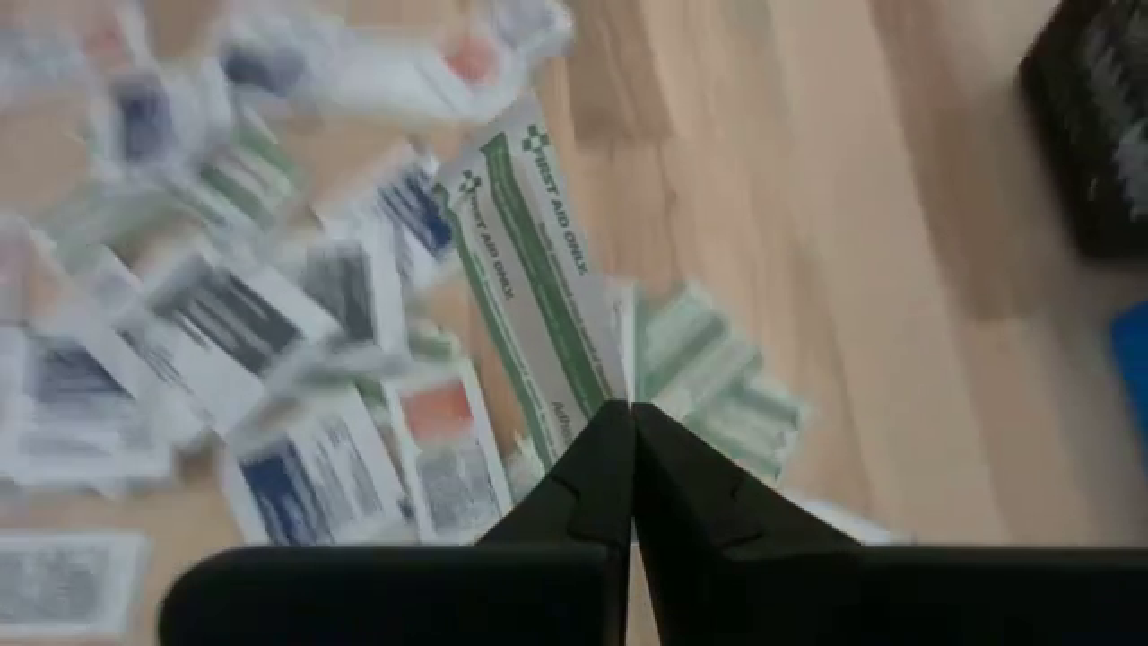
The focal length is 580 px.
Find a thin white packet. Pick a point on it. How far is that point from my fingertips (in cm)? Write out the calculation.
Where the fingertips would meet: at (630, 424), depth ≈ 10.9 cm
Thin white packet: at (443, 433), depth ≈ 19.7 cm
Forward = object depth - fingertip depth = 19.7 - 10.9 = 8.8 cm
Right of the fingertips ≈ -5.5 cm
Down from the fingertips ≈ 1.8 cm
Total distance = √(forward² + right² + down²) = √(8.8² + (-5.5)² + 1.8²) = 10.5 cm
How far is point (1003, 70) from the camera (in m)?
0.24
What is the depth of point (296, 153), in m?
0.22
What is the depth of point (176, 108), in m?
0.22
